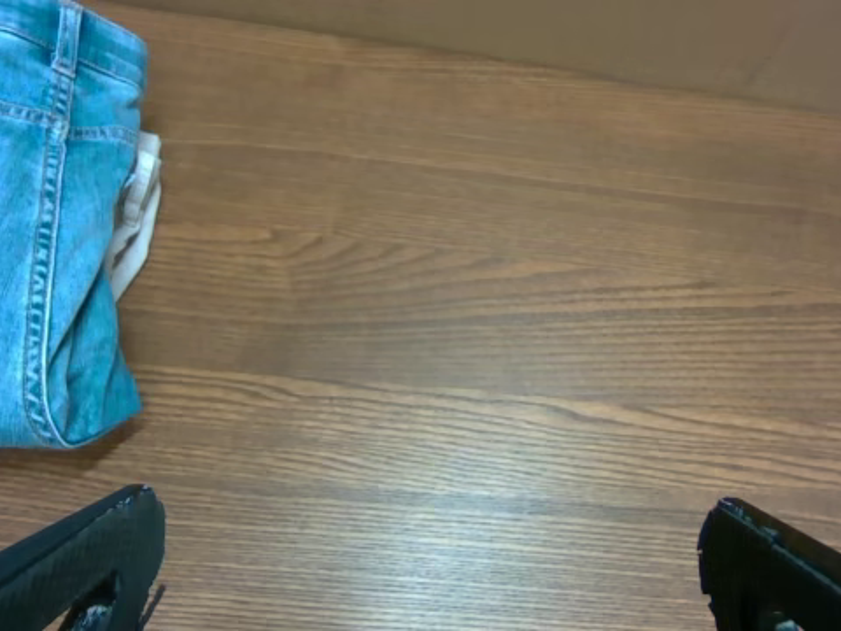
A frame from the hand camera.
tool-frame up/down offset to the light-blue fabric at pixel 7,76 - Up by 0.053 m.
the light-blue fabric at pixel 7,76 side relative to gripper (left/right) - Left.
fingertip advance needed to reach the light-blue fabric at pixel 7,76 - 0.300 m.
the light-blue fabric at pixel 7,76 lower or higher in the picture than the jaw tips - Higher.
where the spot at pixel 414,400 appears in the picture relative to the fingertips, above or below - Above.
